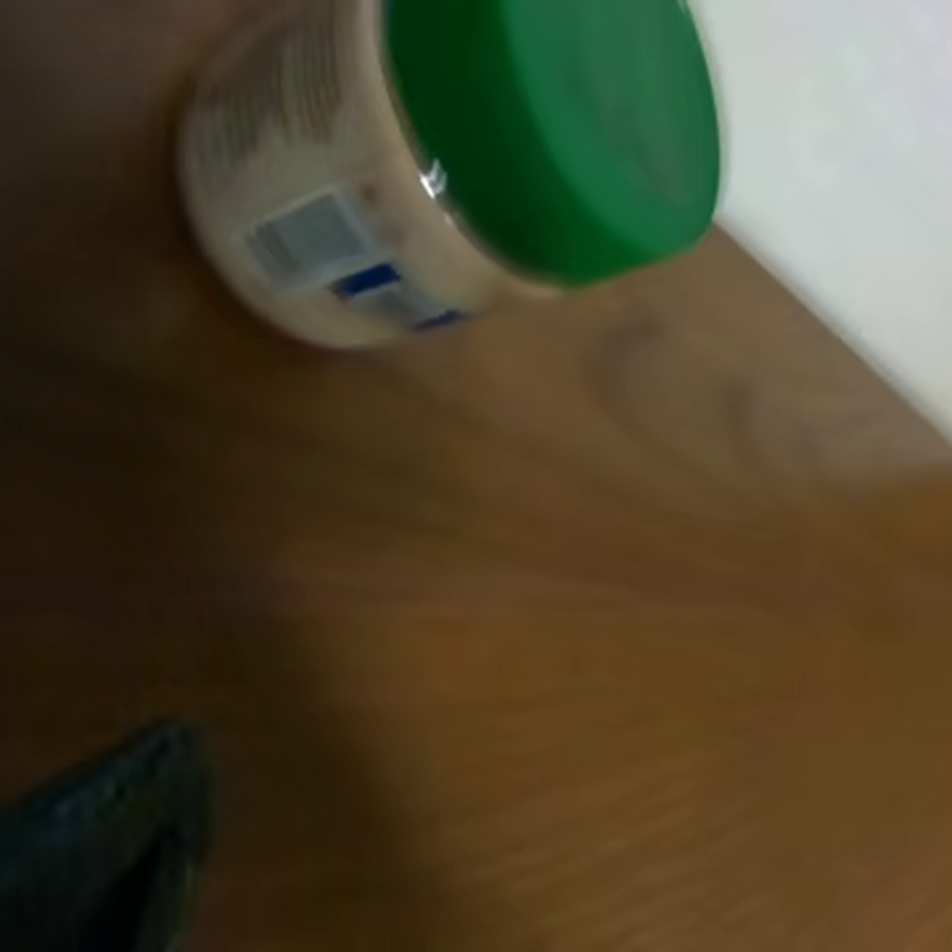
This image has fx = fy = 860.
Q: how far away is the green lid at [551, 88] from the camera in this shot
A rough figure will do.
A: It's roughly 0.12 m from the lens.
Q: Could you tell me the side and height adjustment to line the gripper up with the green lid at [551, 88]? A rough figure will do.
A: Roughly 0.01 m to the left and 0.07 m up.
